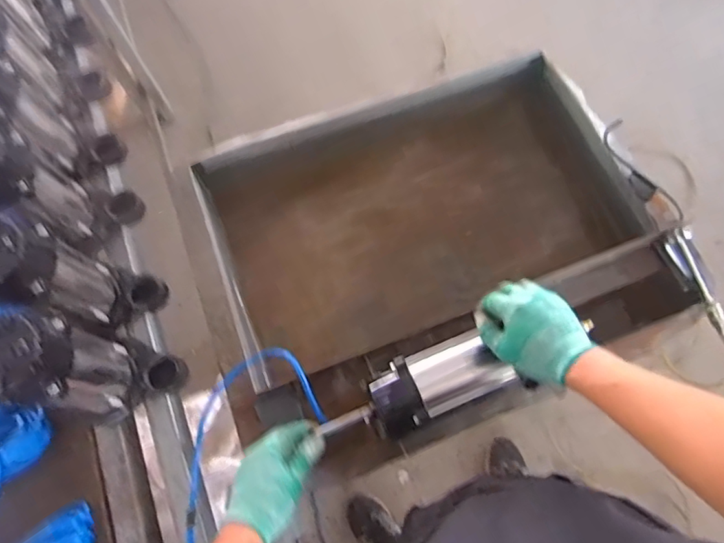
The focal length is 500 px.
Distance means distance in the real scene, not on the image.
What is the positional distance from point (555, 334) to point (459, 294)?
333 mm

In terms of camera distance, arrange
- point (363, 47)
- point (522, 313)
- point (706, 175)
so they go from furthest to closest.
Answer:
point (363, 47)
point (706, 175)
point (522, 313)

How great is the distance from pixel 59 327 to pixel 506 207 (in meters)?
0.732

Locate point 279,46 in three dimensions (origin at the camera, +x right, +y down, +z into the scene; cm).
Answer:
(-34.7, -95.3, 214.1)

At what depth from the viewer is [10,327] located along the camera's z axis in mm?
545

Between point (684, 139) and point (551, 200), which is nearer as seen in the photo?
point (551, 200)

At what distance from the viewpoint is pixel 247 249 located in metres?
0.934

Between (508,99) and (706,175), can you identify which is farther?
(706,175)

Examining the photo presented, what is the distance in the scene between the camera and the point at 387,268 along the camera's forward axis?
91.4 cm

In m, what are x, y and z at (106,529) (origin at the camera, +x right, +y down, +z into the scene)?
(-0.335, 0.339, 0.677)

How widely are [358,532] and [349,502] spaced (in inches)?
3.15

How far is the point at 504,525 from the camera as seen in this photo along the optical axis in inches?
17.38

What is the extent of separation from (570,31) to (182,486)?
1.946 metres

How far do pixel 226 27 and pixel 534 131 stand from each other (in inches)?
62.21

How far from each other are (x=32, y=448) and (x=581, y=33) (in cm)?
203.6

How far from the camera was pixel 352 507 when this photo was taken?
1.324 metres

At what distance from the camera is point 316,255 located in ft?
3.081

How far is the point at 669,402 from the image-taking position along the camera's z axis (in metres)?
0.443

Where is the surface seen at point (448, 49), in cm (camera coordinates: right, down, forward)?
(32.2, -82.8, 185.7)

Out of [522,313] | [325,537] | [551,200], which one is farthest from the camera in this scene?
[325,537]

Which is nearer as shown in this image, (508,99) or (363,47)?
(508,99)

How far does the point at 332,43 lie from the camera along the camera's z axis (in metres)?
2.094

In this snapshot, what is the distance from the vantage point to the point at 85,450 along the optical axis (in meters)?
0.718
